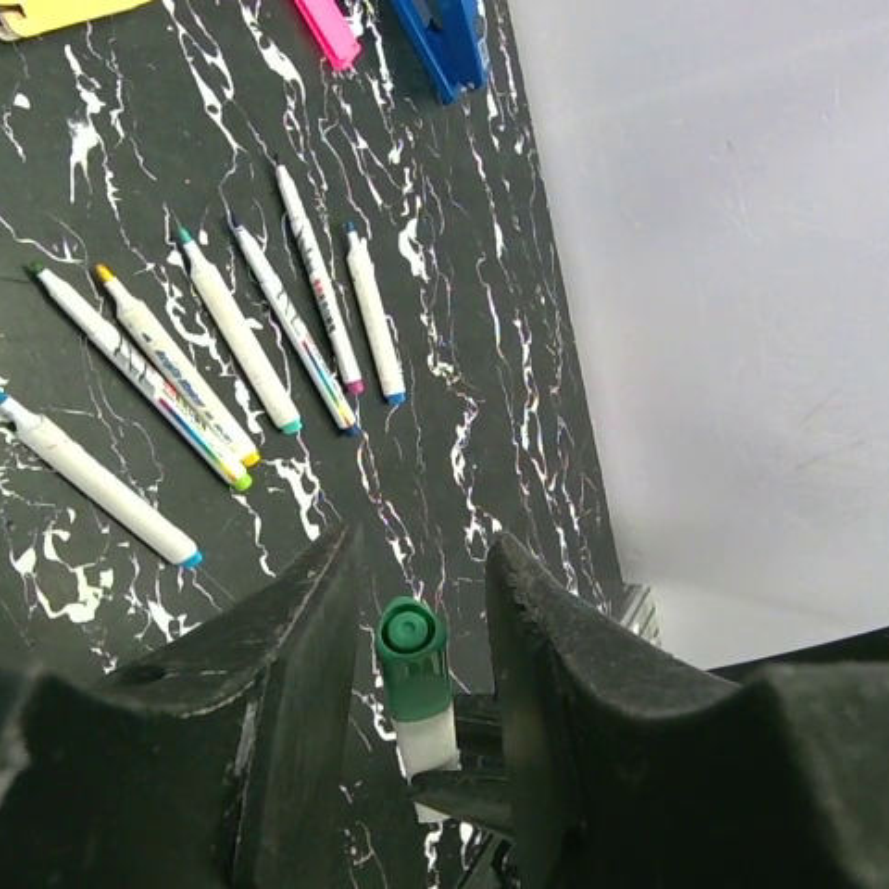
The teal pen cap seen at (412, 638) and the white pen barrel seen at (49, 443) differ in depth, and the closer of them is the teal pen cap.
